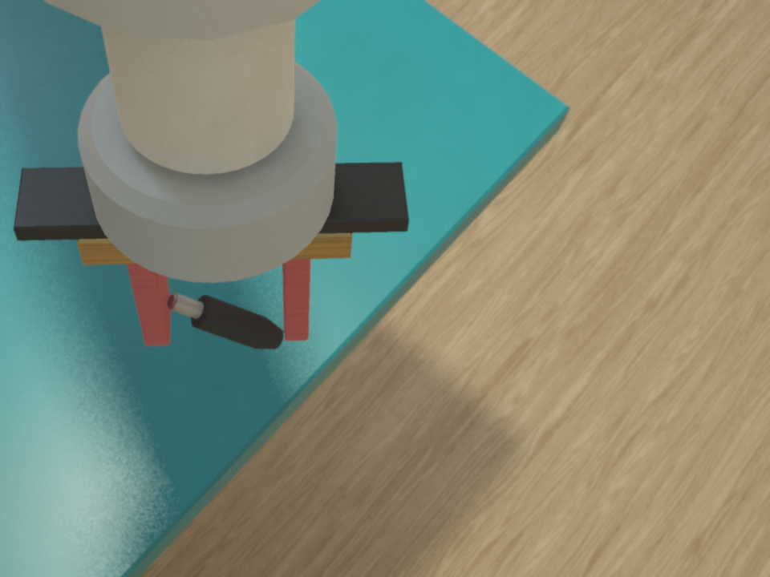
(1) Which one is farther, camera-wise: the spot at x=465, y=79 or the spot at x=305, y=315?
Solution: The spot at x=465, y=79
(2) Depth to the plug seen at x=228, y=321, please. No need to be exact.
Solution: About 0.33 m
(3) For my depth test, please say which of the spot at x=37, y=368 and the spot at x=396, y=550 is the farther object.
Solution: The spot at x=396, y=550
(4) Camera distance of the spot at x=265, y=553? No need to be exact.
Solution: About 1.13 m
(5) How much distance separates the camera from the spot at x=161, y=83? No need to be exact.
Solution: About 0.22 m
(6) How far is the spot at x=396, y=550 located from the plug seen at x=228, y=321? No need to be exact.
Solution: About 0.87 m
